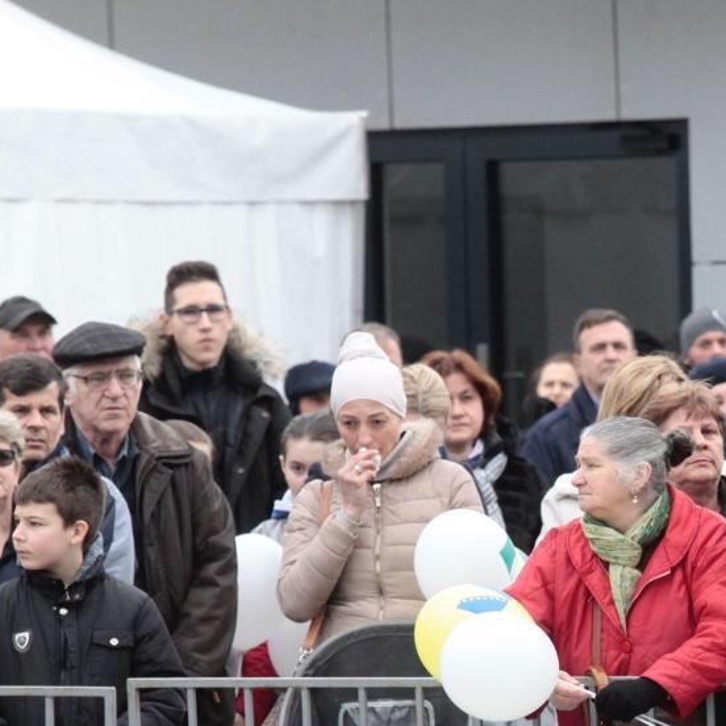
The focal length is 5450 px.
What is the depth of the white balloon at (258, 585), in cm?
1743.7
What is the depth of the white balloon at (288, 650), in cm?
1779.7
